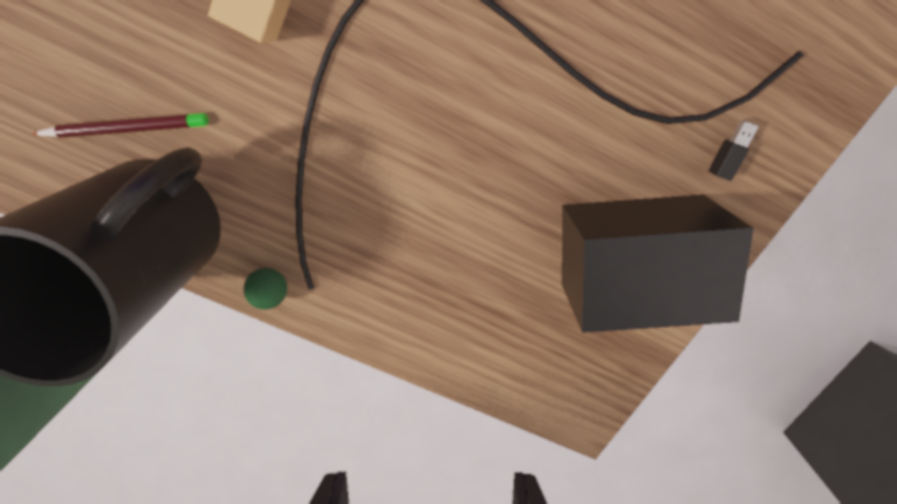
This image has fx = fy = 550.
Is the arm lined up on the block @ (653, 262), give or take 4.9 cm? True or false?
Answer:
False
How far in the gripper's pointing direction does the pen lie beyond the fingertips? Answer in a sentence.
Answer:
The axial distance from the jaws to the pen is 20.4 cm.
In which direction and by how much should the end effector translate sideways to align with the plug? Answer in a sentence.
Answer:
The side-to-side move that centers the gripper on the plug is 15.6 cm to the right.
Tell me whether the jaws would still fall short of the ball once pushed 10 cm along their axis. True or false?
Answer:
True
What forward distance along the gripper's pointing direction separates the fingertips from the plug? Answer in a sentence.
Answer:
Moving straight along its axis, the tool tip reaches the level of the plug after 20.3 cm.
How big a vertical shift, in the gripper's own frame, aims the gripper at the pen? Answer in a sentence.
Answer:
Looking through the wrist camera, the vertical separation between the gripper's forward line and the pen is 4.0 cm up.
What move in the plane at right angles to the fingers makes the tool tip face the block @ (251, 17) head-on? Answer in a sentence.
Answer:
Relative to where the gripper currently aims, the block @ (251, 17) lies 8.9 cm to the left and 9.4 cm up.
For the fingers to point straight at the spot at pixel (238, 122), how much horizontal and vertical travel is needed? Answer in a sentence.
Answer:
Before approaching the spot at pixel (238, 122), the arm must first move 11.2 cm to the left and 4.1 cm up.
